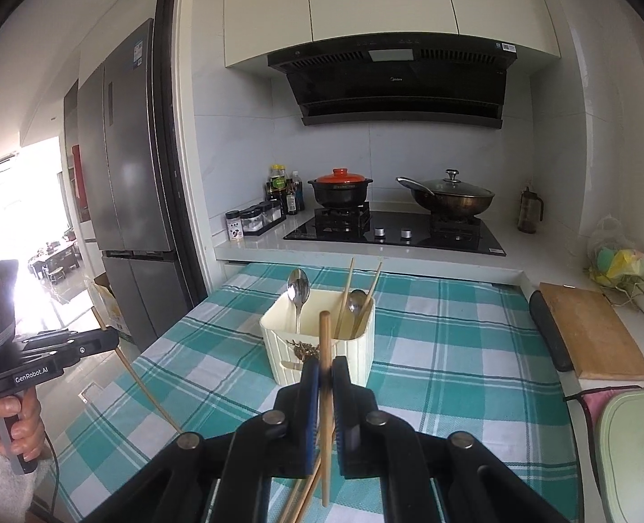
Please identify which of point (204, 353) and point (153, 420) is nearest the camera.
point (153, 420)
Give me the depth of point (380, 322). I need it in millimeters.
584
Point (153, 420) and point (430, 116): distance, in millimeters?
1314
